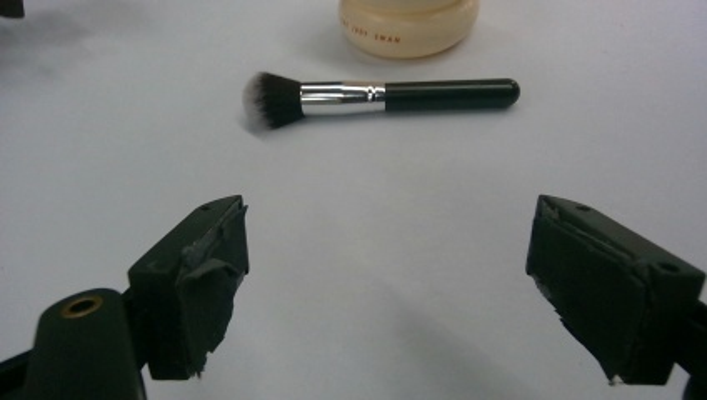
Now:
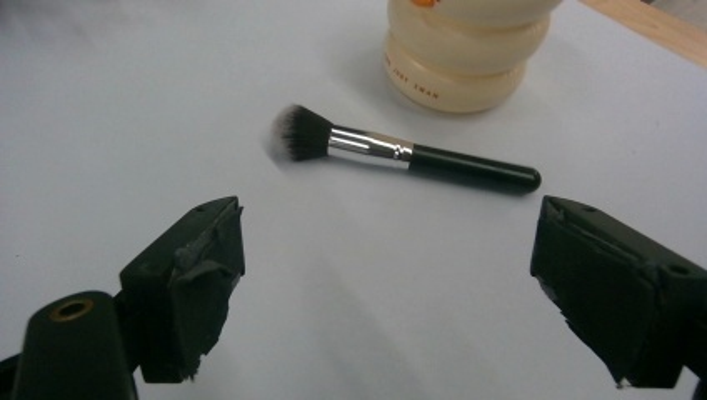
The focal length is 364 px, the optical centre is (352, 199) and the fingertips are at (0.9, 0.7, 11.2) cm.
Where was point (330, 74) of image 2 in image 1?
[293, 54]
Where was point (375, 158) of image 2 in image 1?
[349, 106]
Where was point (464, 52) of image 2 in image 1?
out of view
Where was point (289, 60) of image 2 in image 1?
[251, 50]
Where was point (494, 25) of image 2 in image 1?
out of view
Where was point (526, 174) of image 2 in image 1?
[503, 85]
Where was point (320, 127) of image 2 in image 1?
[290, 87]
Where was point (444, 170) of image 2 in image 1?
[420, 100]
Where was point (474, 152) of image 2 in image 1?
[446, 78]
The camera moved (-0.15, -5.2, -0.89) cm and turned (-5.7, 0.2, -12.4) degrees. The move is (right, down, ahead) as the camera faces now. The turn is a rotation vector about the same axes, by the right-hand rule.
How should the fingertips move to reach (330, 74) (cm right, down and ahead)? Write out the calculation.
Match in image 1: (293, 54)
Lens distortion: small
Without the rotation = (293, 54) rotated by (5.7, -0.2, 12.4) degrees = (327, 0)
Disparity in y = 0 − 74 = -74 px
Pixels from centre = 0 − 199 = -199 px
Depth = (focal length × move down − pixels from centre × move ahead) / disparity = (364 × (-5.2) − (-199) × (-0.89)) / (-74) = (-1892.8 − 177.11) / (-74) = -2069.91 / (-74) = 28.0 cm
Right of the camera = (x − centre x) × depth / focal length = (330 − 352) × 28.0 / 364 = -1.7 cm
Down from the camera = (y − centre y) × depth / focal length = (74 − 199) × 28.0 / 364 = -9.6 cm
Offset = (right, down, depth) − fingertips = (-1.7, -9.6, 28.0) − (0.9, 0.7, 11.2) = (-2.6, -10.3, 16.8) cm
Between the fingers? no
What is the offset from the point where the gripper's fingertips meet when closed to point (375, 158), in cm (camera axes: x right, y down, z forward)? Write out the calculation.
Match in image 1: (349, 106)
Lens distortion: small
Without the rotation = (349, 106) rotated by (5.7, -0.2, 12.4) degrees = (372, 68)
Disparity in y = 68 − 158 = -90 px
Pixels from centre = 68 − 199 = -131 px
Depth = (focal length × move down − pixels from centre × move ahead) / disparity = (364 × (-5.2) − (-131) × (-0.89)) / (-90) = (-1892.8 − 116.59) / (-90) = -2009.39 / (-90) = 22.3 cm
Right of the camera = (x − centre x) × depth / focal length = (375 − 352) × 22.3 / 364 = 1.4 cm
Down from the camera = (y − centre y) × depth / focal length = (158 − 199) × 22.3 / 364 = -2.5 cm
Offset = (right, down, depth) − fingertips = (1.4, -2.5, 22.3) − (0.9, 0.7, 11.2) = (0.5, -3.2, 11.1) cm
Between the fingers? no
